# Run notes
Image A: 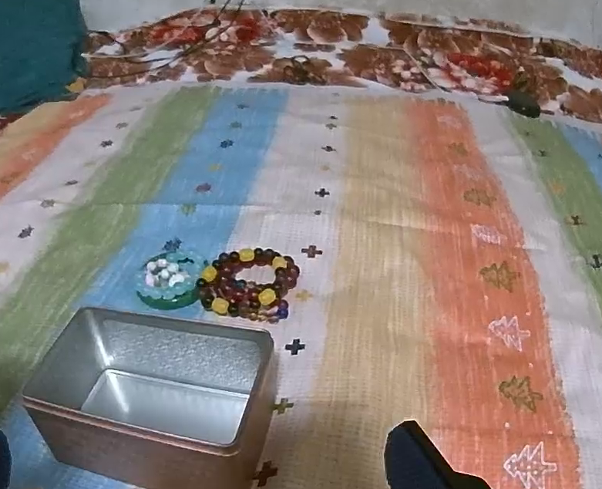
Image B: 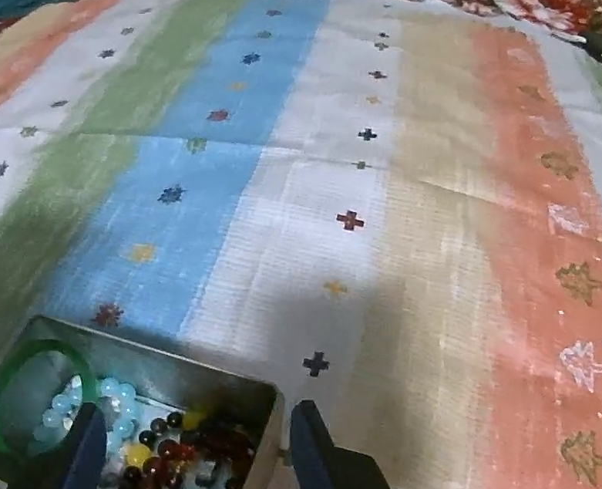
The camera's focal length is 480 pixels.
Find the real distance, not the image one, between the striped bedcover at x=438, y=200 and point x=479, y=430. 18.0 cm.
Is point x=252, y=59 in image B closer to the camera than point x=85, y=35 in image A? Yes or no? Yes.
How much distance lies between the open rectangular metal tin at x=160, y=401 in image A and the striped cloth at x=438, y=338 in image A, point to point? 22.7 cm.
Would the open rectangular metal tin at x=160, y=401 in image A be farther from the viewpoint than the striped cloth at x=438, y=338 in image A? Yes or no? No.
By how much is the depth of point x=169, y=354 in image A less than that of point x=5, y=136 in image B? 10.2 cm.
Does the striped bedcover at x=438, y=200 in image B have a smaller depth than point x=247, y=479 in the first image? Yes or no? No.
